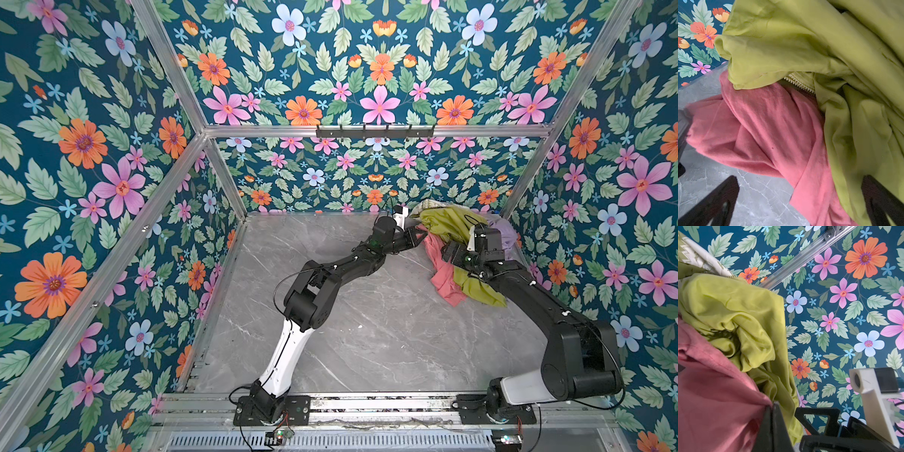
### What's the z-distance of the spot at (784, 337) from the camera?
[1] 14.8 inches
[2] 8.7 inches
[2] 8.7 inches

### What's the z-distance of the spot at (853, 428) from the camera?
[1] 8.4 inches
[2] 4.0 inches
[1] 8.4 inches

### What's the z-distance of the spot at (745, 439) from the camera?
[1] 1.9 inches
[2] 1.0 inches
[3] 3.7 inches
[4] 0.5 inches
[3] 3.7 inches

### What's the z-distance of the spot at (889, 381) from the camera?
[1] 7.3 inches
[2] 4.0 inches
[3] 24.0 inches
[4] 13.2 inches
[1] 7.3 inches

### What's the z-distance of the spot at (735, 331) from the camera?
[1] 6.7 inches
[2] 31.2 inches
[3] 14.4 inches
[1] 6.7 inches

